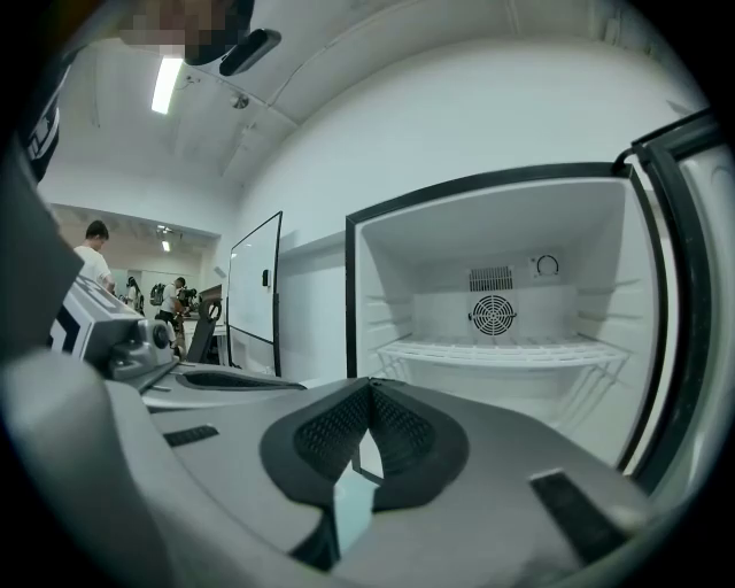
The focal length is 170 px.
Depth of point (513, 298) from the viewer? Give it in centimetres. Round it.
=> 28
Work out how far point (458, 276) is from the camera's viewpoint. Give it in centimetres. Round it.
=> 35
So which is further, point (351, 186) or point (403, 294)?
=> point (351, 186)
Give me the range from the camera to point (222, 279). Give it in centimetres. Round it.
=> 225
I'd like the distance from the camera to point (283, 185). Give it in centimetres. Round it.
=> 143
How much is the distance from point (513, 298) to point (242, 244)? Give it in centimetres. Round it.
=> 198
